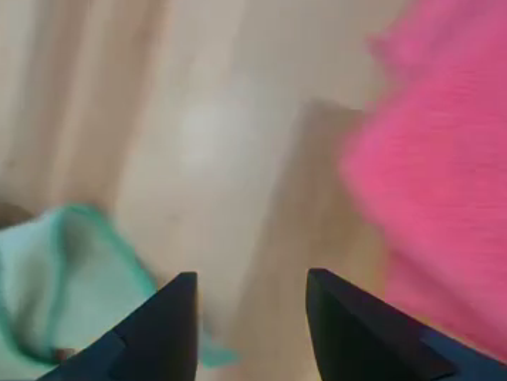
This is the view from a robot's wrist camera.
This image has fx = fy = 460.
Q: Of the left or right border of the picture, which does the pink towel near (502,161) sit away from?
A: Left.
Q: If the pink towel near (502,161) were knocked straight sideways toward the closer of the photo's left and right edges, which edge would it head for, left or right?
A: Right.
